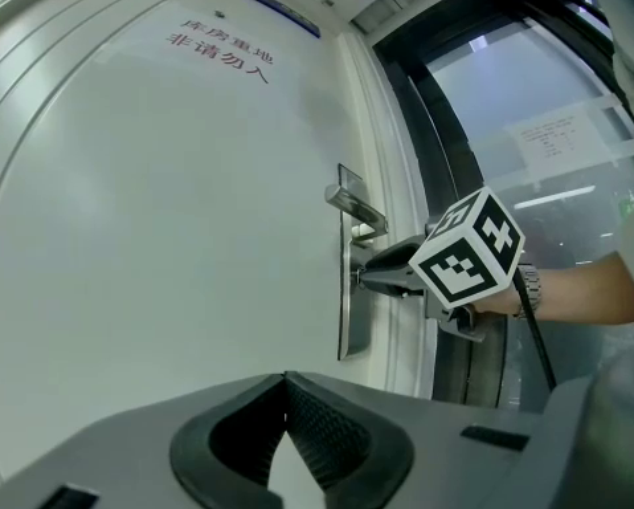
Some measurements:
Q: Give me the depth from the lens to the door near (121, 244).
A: roughly 0.125 metres
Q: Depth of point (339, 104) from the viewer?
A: roughly 0.430 metres
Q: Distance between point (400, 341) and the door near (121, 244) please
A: roughly 0.412 metres
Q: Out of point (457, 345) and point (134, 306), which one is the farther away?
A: point (457, 345)
